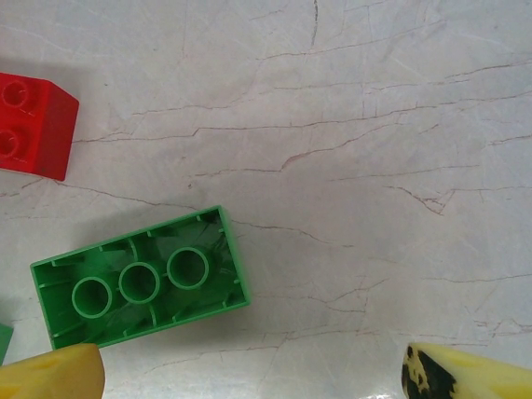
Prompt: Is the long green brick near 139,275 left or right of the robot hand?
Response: Left.

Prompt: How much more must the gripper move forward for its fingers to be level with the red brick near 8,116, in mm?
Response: 55 mm.

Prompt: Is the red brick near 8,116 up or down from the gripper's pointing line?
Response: Up.

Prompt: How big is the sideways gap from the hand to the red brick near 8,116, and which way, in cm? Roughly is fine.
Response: Left: 8 cm.

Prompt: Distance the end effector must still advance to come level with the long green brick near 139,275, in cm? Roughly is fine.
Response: 3 cm.

